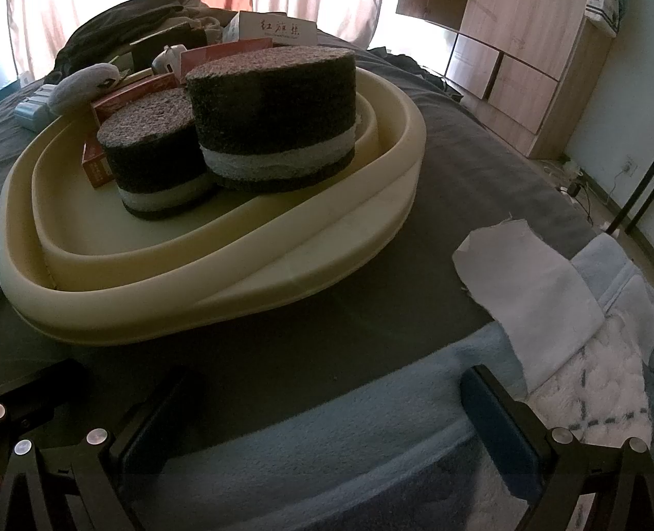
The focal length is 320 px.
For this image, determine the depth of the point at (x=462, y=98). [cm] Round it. 156 cm
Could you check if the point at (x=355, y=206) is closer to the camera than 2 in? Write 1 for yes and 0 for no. 0
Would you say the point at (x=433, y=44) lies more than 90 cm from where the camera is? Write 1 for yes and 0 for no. 1
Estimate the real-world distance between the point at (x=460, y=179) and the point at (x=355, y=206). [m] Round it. 0.13 m
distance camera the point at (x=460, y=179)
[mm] 193 mm
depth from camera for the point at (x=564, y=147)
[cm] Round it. 135 cm
